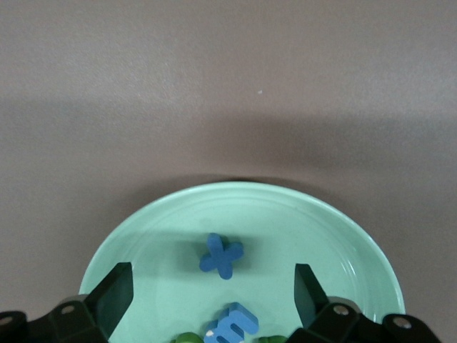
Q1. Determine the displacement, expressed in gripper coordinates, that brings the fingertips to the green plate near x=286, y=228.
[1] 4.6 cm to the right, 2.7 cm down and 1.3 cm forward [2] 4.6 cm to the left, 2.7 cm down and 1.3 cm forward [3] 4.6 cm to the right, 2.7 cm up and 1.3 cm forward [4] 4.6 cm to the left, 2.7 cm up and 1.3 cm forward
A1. 3

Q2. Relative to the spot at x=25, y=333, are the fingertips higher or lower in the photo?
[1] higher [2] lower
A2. 1

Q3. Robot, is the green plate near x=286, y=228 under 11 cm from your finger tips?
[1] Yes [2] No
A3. 1

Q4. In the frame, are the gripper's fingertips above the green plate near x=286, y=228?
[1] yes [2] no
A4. 2

